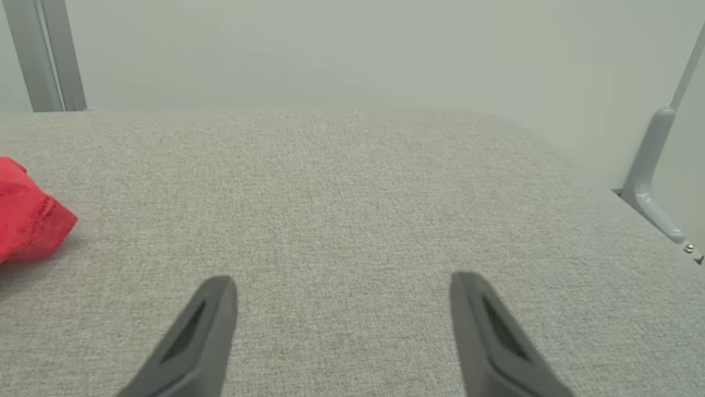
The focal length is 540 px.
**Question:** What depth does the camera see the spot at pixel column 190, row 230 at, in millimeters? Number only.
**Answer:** 303

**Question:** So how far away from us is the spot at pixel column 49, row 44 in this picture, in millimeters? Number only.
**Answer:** 720

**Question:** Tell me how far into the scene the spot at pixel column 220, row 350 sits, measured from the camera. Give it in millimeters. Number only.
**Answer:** 90

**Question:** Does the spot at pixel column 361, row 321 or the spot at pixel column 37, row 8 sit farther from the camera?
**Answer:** spot at pixel column 37, row 8

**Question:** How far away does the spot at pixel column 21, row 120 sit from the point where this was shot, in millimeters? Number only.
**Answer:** 432

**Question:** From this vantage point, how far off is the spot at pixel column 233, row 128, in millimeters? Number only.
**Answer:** 446

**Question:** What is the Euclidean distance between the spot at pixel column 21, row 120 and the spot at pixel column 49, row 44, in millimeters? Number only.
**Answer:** 351

